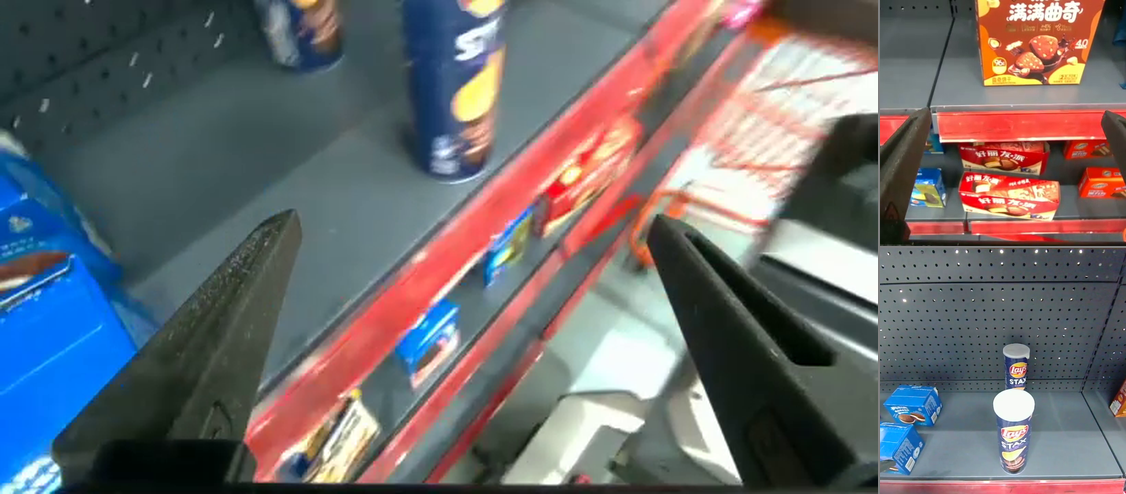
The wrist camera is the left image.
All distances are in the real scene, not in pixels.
Measured point to point, point (181,100) and point (340,353) are 28.7 cm apart.
Seen from the camera, point (340,353) lies at a depth of 28.8 cm.
Along the camera's viewing axis, point (5,431) is 17.2 cm out.
The segment joining point (569,350) and point (5,431) has a length of 117.3 cm.
